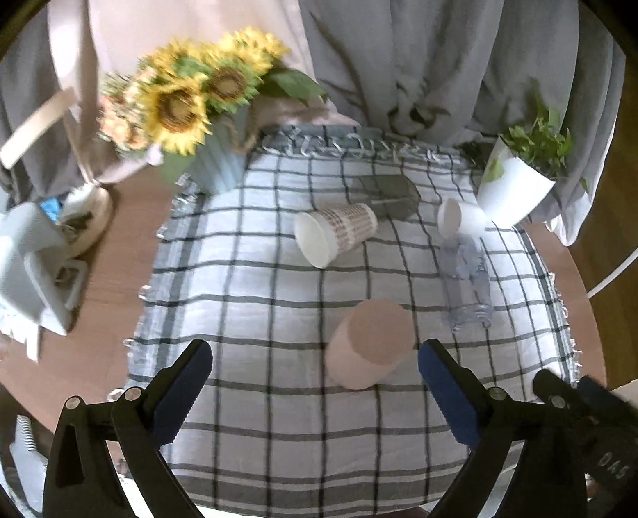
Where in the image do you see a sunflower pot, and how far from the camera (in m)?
(211, 164), 0.344 m
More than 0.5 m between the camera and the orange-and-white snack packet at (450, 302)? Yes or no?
There isn't an orange-and-white snack packet in this view.
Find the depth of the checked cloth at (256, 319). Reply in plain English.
Estimated at 0.288 m.
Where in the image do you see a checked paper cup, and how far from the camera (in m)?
(336, 233), 0.294 m
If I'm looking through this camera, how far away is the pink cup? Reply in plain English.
Maybe 0.175 m.
